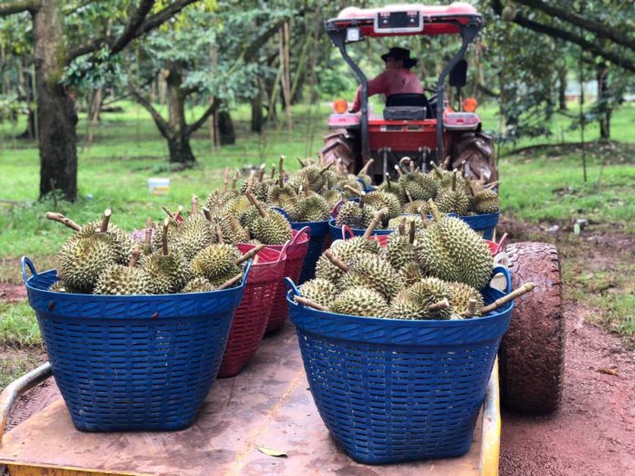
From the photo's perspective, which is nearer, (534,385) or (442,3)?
(534,385)

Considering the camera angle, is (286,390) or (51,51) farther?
(51,51)

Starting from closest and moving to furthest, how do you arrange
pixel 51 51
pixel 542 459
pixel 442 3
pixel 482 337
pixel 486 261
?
pixel 482 337 → pixel 486 261 → pixel 542 459 → pixel 51 51 → pixel 442 3

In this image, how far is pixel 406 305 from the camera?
2.55 meters

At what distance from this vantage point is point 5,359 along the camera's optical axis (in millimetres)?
4902

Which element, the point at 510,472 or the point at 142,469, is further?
the point at 510,472

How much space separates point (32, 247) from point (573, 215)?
6.81 metres

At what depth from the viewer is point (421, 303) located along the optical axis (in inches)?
101

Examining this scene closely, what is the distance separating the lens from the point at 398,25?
737 cm

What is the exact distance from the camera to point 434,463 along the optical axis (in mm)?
2549

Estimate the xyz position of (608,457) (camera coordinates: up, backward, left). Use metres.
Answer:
(-1.06, -3.56, -1.41)

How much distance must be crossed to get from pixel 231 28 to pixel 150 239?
591 inches

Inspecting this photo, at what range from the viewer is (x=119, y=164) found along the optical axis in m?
16.6

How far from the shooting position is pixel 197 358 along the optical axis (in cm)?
280

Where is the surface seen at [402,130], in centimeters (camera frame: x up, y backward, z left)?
(117, -798, -93)

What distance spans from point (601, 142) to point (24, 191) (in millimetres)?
12360

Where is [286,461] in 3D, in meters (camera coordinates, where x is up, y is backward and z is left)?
(-0.78, -2.56, 0.11)

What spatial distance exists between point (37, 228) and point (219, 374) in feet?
21.2

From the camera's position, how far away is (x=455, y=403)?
2.49 m

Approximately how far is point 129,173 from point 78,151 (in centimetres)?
461

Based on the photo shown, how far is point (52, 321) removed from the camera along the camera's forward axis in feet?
8.88

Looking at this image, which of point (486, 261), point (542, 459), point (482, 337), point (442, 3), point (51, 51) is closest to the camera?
point (482, 337)

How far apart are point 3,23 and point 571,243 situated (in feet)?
37.1
